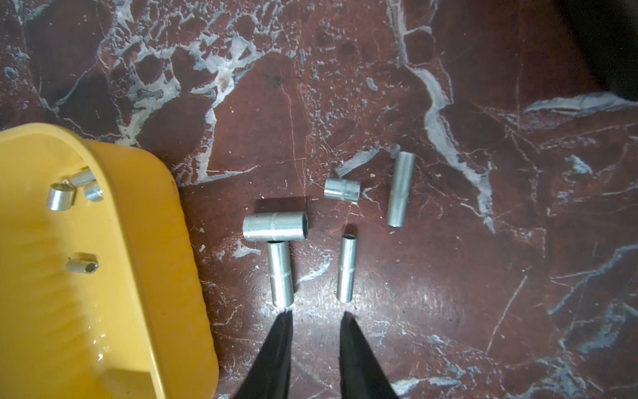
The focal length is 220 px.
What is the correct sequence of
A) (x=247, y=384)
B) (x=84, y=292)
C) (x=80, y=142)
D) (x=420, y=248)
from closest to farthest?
(x=247, y=384) → (x=80, y=142) → (x=420, y=248) → (x=84, y=292)

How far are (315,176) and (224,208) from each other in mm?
81

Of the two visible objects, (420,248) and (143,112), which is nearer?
(420,248)

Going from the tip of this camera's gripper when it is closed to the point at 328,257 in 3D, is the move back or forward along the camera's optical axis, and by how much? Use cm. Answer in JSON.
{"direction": "forward", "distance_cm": 8.1}

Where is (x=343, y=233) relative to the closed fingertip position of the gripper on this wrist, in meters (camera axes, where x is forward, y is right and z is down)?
(0.077, 0.022, -0.024)

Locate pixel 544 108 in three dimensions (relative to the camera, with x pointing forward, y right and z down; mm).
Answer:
(137, 142, -50)

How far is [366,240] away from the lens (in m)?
0.17

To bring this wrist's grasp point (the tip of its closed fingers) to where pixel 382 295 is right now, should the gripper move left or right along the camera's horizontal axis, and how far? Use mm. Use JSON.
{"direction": "right", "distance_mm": 52}

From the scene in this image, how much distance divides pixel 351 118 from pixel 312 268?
111mm

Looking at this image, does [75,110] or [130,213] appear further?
[75,110]

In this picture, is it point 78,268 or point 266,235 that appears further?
point 78,268

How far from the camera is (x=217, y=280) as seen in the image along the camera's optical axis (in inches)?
7.79

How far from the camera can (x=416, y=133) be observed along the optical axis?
0.501 feet

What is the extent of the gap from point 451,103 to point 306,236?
129mm

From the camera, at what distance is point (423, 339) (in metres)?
0.17

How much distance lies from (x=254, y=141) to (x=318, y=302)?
0.13 meters

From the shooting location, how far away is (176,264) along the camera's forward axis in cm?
16.7

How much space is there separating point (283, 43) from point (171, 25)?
9.3cm

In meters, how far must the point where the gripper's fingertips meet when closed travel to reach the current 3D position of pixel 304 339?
0.11

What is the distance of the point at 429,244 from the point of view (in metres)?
0.16

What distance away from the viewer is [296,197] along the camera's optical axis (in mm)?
175

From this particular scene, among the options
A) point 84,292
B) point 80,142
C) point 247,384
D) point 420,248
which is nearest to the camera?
point 247,384

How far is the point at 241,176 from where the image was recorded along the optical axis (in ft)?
0.59

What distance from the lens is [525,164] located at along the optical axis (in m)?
0.14

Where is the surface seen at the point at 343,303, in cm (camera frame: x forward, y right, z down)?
(17.9, 2.3, 8.0)

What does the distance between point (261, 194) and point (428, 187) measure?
0.12 m

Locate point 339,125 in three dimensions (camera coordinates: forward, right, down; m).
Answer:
(0.162, 0.019, -0.047)
